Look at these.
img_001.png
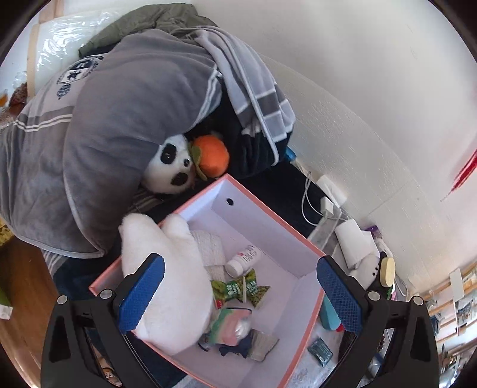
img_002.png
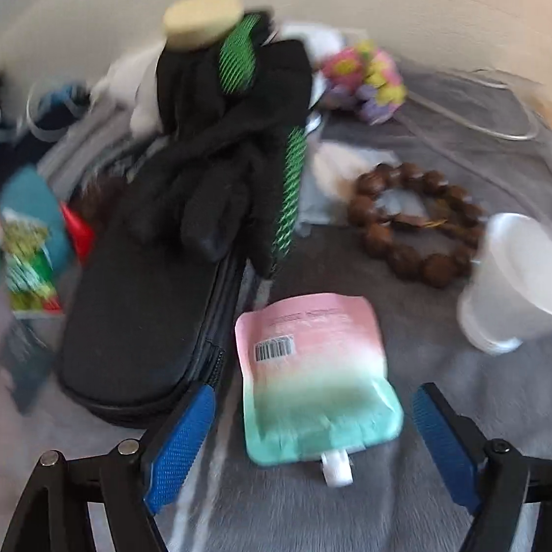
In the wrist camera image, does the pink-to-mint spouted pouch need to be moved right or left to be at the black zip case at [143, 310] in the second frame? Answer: left
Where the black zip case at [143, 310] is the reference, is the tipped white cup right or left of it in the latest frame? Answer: right
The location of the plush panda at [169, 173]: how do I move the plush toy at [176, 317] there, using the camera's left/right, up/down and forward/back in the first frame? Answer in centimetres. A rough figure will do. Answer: left by 7, up by 21, forward by 20
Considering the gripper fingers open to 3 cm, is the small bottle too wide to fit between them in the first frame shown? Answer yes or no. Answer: yes
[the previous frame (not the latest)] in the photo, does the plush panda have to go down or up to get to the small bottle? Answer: down
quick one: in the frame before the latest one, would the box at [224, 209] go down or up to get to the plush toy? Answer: down
